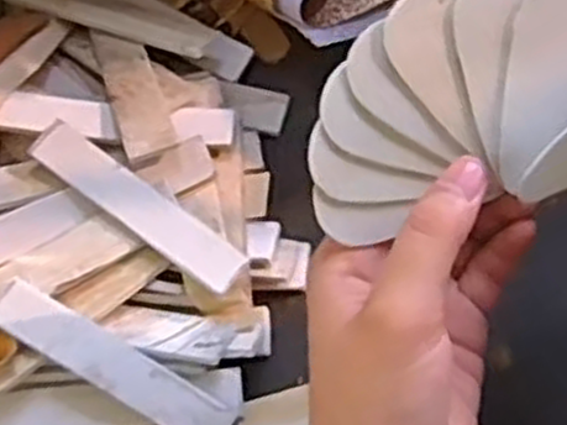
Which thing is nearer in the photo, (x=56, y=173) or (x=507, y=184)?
(x=507, y=184)

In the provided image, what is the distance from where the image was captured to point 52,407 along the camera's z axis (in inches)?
16.20

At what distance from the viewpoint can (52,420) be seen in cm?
41.2

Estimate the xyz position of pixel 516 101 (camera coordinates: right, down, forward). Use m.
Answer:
(0.074, -0.036, 0.287)

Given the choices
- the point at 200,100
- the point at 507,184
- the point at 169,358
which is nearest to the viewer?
the point at 507,184

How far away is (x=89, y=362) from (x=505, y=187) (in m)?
0.19

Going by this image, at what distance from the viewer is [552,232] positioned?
38.5cm

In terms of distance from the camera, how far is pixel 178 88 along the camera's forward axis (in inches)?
17.23

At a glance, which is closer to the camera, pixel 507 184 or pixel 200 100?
pixel 507 184

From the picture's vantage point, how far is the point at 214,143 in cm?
42.4

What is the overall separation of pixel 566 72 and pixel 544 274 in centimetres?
12.8

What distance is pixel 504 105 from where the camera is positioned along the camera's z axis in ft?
0.95

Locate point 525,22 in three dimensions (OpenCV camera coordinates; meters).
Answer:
(0.075, -0.060, 0.279)

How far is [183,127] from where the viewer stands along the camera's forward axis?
0.42 meters

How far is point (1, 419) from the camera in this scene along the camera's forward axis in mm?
414

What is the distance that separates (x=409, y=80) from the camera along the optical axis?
11.34 inches

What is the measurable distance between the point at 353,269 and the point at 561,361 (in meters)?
0.12

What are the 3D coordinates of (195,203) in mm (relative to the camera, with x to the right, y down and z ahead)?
(-36, -4, 413)

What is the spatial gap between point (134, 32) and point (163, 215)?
0.325ft

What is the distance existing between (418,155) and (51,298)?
0.18 meters

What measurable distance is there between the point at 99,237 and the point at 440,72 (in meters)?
0.18

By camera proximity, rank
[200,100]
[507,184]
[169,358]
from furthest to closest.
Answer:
[200,100], [169,358], [507,184]

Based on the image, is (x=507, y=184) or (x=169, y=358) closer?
(x=507, y=184)
